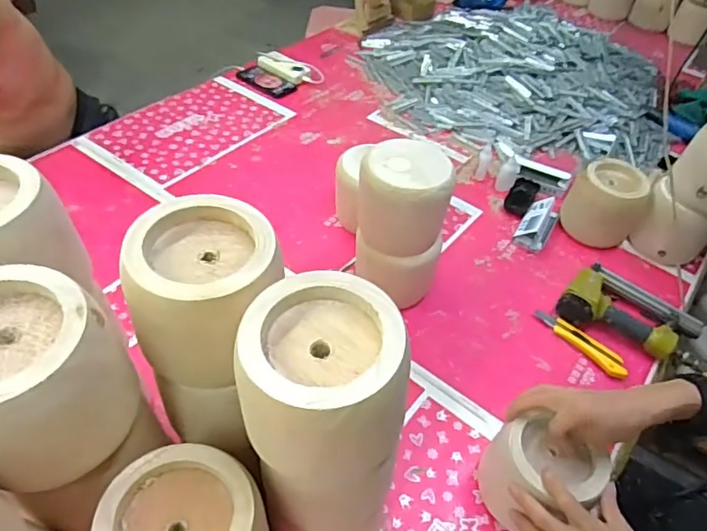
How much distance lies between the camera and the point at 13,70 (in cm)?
106.8

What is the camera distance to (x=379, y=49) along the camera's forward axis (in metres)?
1.54

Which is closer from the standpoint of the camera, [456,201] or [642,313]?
[642,313]

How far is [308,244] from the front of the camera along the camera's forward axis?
39.57 inches

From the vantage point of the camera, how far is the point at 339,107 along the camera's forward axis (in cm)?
133.5

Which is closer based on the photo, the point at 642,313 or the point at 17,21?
the point at 642,313

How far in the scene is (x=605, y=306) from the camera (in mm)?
867

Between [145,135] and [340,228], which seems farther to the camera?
[145,135]

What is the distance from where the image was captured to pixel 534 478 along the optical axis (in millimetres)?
583

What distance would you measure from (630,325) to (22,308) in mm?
844

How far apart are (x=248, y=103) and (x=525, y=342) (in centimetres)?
88.7

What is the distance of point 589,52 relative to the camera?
4.753ft

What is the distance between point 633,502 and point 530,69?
1.02 metres

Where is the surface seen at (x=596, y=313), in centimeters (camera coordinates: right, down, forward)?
(40.8, 8.1, 87.2)

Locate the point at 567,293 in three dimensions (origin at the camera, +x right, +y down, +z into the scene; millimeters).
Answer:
(363, 48, 877)

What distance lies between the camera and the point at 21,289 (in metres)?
0.41

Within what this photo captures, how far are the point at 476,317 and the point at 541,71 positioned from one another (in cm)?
77.6

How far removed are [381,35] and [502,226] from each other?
2.830ft

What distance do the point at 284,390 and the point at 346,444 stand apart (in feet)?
0.22

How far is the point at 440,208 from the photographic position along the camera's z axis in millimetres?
756

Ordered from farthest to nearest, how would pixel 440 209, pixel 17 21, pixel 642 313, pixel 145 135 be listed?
1. pixel 145 135
2. pixel 17 21
3. pixel 642 313
4. pixel 440 209

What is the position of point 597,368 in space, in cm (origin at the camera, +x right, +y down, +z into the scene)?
(39.8, 16.8, 84.1)

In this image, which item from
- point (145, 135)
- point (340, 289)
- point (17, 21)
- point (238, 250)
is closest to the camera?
point (340, 289)
